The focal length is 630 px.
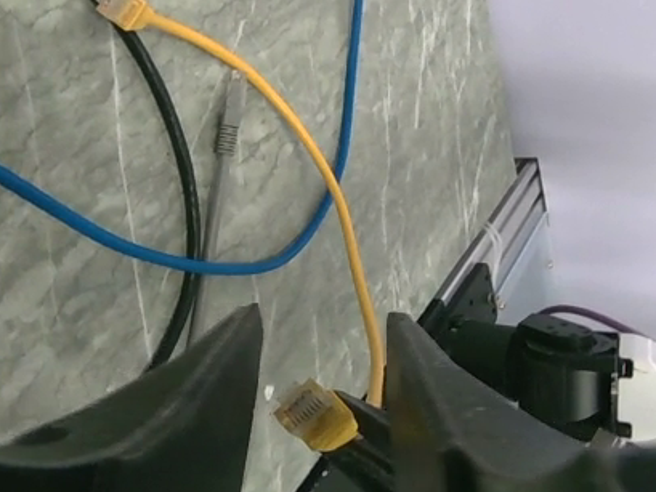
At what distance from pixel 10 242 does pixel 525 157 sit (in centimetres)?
60.5

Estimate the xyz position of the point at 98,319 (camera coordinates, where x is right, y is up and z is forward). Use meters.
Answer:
(-0.100, -0.032, 0.276)

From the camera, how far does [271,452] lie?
373 mm

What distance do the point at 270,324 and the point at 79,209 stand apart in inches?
5.39

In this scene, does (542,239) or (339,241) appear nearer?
(339,241)

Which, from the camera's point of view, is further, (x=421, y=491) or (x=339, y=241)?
(x=339, y=241)

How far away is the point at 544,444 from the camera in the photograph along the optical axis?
0.231 ft

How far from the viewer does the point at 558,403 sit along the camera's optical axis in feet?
1.450

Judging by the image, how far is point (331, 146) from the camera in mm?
409

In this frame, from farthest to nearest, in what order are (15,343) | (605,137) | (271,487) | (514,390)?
(605,137) > (514,390) > (271,487) > (15,343)

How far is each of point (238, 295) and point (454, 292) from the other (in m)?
0.268

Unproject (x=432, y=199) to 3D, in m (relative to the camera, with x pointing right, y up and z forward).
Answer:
(0.088, 0.039, 0.525)

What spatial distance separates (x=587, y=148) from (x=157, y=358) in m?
0.551

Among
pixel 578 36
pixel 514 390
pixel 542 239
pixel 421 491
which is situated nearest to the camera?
pixel 421 491

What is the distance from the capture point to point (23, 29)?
0.245 metres

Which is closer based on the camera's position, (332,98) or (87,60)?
(87,60)

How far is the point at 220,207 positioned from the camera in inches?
12.87

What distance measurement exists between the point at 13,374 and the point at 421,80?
0.370m

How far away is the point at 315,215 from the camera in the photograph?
0.395m

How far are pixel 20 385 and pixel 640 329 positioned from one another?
73.6 cm

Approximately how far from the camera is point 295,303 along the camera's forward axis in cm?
38.6

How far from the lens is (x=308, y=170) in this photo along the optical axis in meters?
0.391

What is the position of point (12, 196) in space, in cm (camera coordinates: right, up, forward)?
(-12.2, 1.9, 24.4)
